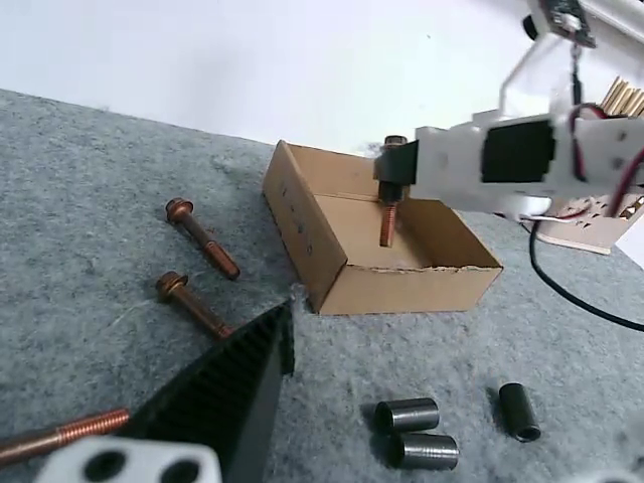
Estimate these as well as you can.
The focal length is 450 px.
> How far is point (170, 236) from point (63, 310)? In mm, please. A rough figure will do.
Straight line: 91 mm.
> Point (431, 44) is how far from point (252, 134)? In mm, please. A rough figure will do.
Estimated: 211 mm.
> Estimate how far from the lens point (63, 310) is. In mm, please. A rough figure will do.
About 240 mm.
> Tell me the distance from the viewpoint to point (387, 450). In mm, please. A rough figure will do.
I'd estimate 245 mm.
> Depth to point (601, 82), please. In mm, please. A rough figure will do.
It's 569 mm away.
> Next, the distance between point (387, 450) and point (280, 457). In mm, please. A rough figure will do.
61 mm or so.
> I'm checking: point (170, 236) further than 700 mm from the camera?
no
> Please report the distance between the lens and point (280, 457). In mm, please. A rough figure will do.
That's 220 mm.
